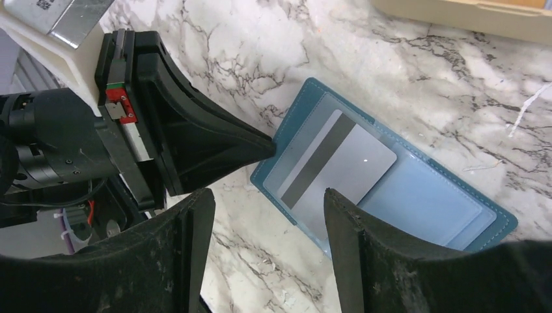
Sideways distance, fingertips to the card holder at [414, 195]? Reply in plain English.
The side offset from the fingertips to the card holder at [414, 195] works out to 9.7 cm right.

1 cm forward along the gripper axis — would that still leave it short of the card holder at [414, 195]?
yes

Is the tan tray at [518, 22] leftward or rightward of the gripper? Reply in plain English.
To reach the tan tray at [518, 22], the hand has to go right.

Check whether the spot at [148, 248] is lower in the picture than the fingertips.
Yes.

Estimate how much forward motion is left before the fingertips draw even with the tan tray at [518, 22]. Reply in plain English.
Along the gripper's pointing direction, the tan tray at [518, 22] lies ahead of the fingertips by 5.3 cm.

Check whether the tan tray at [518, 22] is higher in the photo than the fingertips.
Yes.

